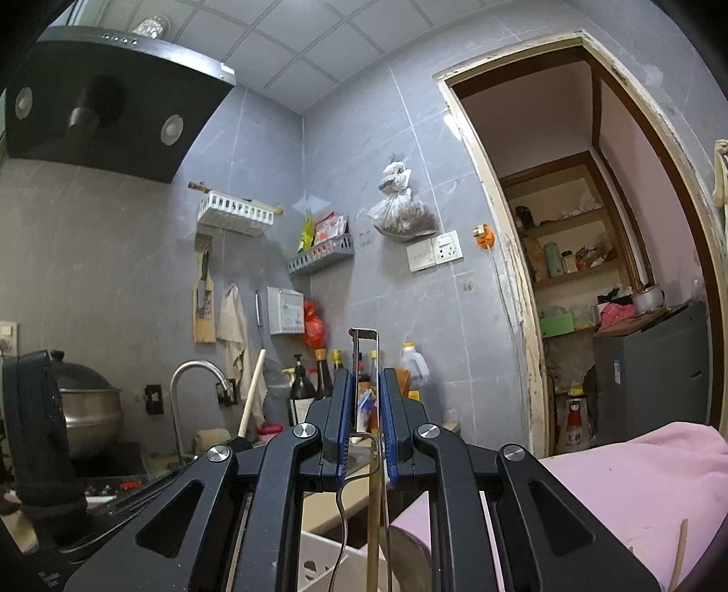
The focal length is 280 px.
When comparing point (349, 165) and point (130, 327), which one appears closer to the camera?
point (130, 327)

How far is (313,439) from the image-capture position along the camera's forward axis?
0.074 meters

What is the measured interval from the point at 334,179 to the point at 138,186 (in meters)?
0.781

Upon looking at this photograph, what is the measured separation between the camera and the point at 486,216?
2.345 ft

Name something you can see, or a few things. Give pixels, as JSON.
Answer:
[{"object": "slim wooden handle", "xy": [373, 523]}, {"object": "metal peeler", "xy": [364, 364]}]

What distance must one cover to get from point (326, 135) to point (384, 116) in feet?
1.105

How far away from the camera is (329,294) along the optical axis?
1.063 meters

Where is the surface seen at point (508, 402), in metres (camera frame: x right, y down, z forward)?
(0.392, 0.263, 0.638)

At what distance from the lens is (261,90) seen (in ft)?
3.562

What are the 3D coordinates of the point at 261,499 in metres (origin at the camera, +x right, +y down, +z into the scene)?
(-0.023, 0.045, 0.050)

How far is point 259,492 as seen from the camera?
0.052m

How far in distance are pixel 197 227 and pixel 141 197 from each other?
0.228 metres

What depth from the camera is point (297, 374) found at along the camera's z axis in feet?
2.792

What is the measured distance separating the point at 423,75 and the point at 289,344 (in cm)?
121.7

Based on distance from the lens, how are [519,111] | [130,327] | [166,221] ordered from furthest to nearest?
[519,111], [166,221], [130,327]

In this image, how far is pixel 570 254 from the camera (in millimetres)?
1538

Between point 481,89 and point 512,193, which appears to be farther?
point 512,193

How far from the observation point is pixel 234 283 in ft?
2.814
